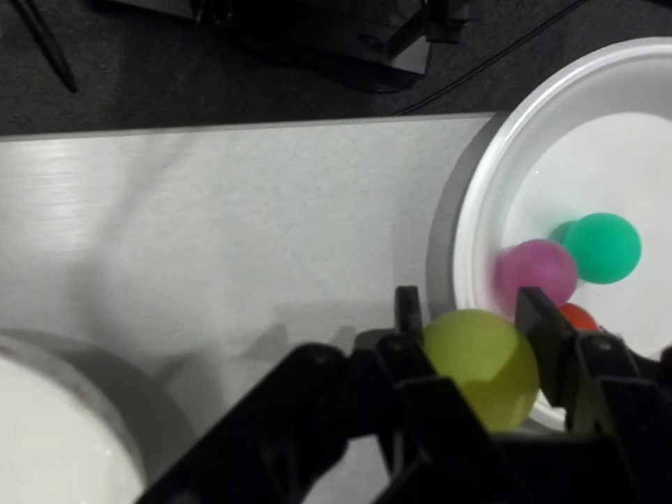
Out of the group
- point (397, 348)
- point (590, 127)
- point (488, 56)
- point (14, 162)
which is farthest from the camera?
point (488, 56)

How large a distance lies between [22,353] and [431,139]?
212 mm

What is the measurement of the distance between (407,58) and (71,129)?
0.641 meters

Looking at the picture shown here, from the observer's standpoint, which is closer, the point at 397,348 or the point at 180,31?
the point at 397,348

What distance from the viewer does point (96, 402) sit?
0.688 ft

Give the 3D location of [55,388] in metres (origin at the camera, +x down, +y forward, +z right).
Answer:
(0.050, 0.197, -0.103)

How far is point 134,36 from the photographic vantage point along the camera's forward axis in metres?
0.977

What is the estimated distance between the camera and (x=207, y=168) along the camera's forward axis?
0.263 metres

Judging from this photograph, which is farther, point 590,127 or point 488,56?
point 488,56

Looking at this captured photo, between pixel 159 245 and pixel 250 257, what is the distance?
4.5 cm

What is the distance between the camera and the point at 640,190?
0.296 m

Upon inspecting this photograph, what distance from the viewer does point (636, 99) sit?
0.277 meters

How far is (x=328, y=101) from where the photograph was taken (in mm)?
1041

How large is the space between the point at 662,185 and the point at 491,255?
11.9 cm

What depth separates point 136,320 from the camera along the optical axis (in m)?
0.269

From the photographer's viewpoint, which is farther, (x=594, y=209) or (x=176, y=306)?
(x=594, y=209)

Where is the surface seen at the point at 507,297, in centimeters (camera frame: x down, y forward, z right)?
(2.5, 27.6, 9.4)

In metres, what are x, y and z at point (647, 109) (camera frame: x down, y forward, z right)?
(-0.082, 0.283, 0.179)

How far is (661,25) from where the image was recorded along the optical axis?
111.0 centimetres

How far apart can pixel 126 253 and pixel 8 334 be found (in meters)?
0.068

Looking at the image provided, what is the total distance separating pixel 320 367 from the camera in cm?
11.5

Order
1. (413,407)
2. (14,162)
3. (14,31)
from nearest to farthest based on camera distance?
(413,407)
(14,162)
(14,31)

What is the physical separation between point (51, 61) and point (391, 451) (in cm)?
40.4
